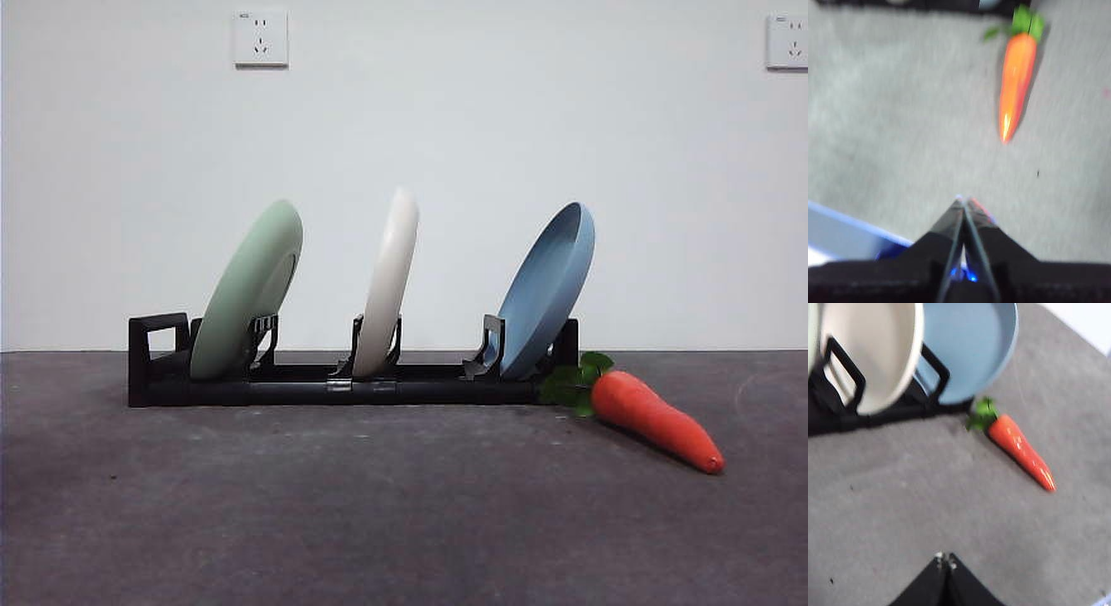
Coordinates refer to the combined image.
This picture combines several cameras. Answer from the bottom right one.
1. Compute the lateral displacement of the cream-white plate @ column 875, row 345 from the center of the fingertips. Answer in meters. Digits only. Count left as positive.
0.093
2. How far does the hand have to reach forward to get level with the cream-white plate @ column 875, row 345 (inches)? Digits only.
16.5
